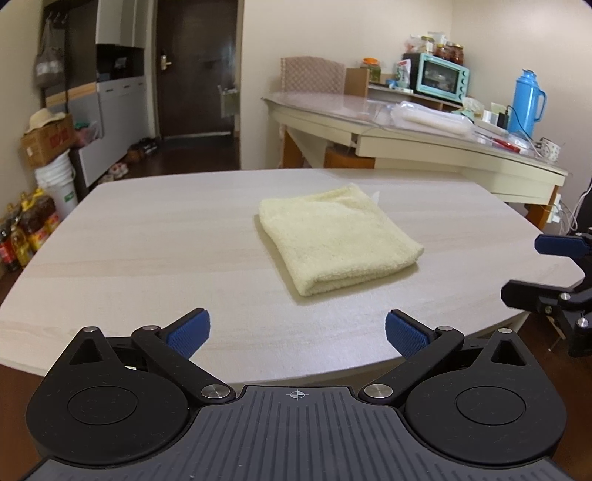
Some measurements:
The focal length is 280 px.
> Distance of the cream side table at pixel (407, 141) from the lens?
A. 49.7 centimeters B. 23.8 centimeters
A
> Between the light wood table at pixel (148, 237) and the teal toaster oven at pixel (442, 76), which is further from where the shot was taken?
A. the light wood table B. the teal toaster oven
B
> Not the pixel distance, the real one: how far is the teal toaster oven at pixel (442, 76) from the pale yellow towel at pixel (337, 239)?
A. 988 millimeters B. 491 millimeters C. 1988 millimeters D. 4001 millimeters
C
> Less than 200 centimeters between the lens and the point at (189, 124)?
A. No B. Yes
A
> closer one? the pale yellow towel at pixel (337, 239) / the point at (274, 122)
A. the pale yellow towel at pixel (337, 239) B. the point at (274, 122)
A
